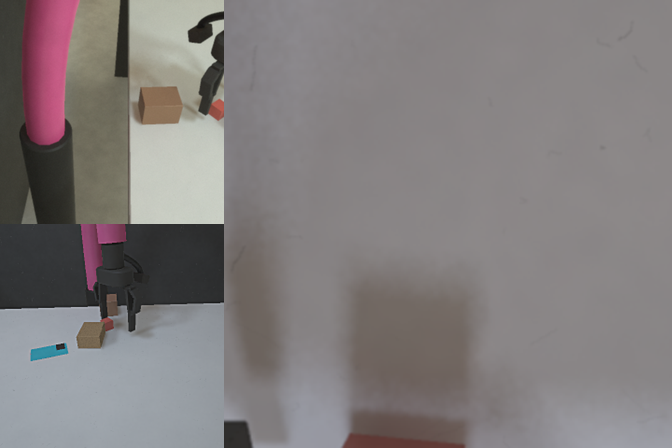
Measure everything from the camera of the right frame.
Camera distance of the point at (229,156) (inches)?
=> It's about 4.7 inches away.
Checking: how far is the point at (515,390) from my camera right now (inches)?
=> Its depth is about 4.8 inches.
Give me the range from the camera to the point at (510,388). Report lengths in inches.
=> I'd estimate 4.8 inches.
